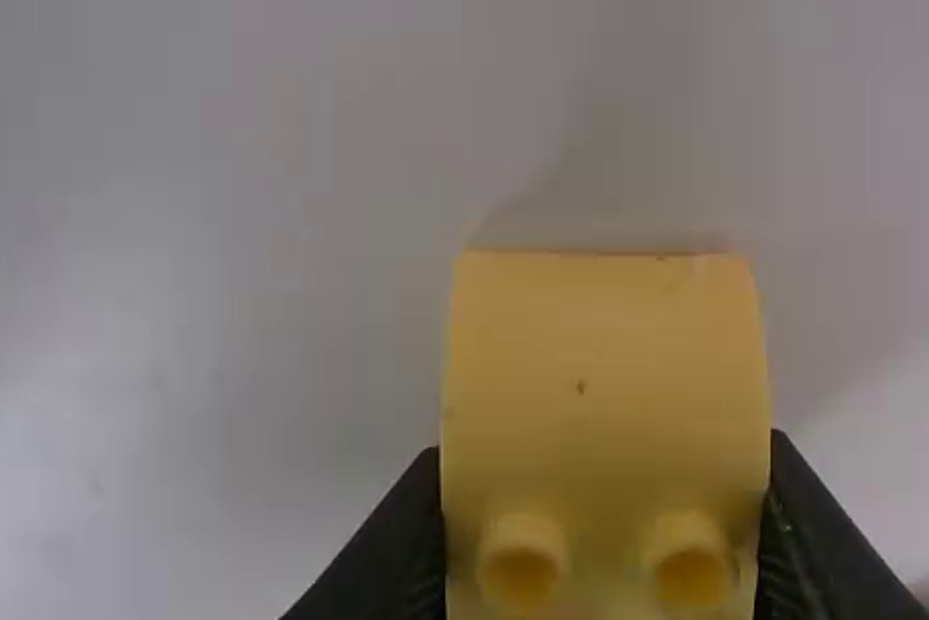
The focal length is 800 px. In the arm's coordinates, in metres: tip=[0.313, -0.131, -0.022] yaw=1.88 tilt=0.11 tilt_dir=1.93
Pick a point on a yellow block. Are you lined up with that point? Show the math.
Yellow block: pixel (604, 366)
Going straight down, the gripper lands at: (580, 488)
Gap right in the image ≈ 0.001 m
Gap up in the image ≈ 0.024 m
Image right, in the arm's axes = (cos(yaw), sin(yaw)) = (cos(1.88), sin(1.88)) = (-0.304, 0.953)
Image up, in the arm's axes = (-sin(yaw), cos(yaw)) = (-0.953, -0.304)
Move = gap right * image right + gap up * image up = 0.001 * (-0.304, 0.953) + 0.024 * (-0.953, -0.304) = (-0.023, -0.006) m
Target = tip + move = (0.313, -0.131) + (-0.023, -0.006) = (0.290, -0.137) m
Distance to move = sqrt((-0.023)^2 + (-0.006)^2) = 0.024 m
Lined up (within 0.02 m)? 0.024 >= 0.02, so no
